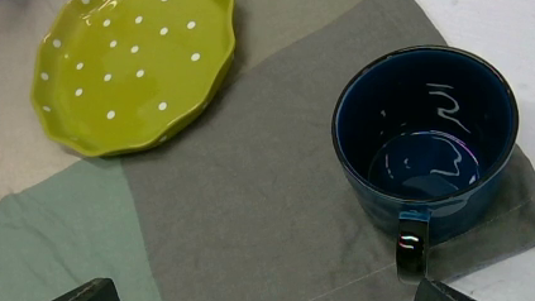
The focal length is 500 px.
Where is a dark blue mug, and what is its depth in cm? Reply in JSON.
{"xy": [425, 120], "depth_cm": 31.2}
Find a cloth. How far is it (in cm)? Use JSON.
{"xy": [232, 234], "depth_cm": 34.8}
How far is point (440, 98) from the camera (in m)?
0.286
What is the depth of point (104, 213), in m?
0.389
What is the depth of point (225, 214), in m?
0.355
